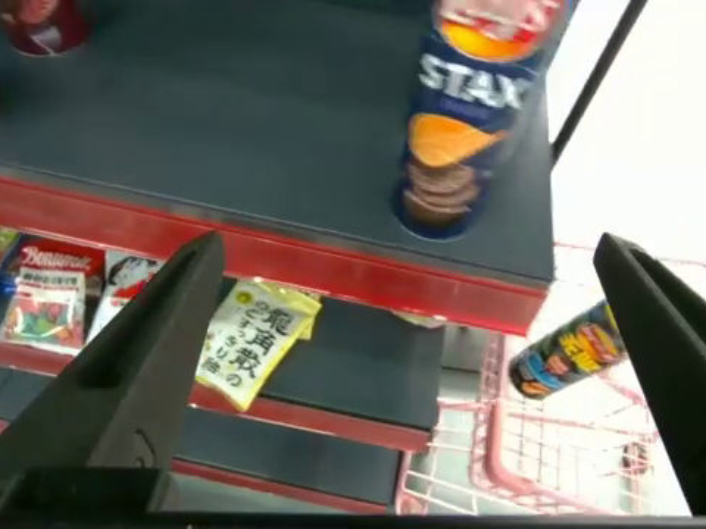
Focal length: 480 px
### Ranking the dark can at <571, 353> and pixel <415, 240> by distance from the camera, which comes out farther?
The dark can at <571, 353>.

### what is distance of pixel <125, 331> to the camera
About 0.088 m.

### Does the blue can at <469, 118> appear closer to the camera than the grey shelf at <225, 118> in this picture?
Yep.

### From the camera's point of view, is pixel <359, 224> more than 0.47 m away?
Nope.

